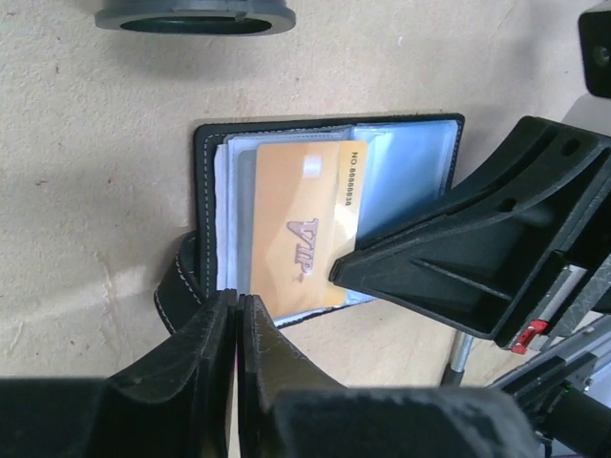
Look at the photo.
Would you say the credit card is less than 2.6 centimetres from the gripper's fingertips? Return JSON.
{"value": false}

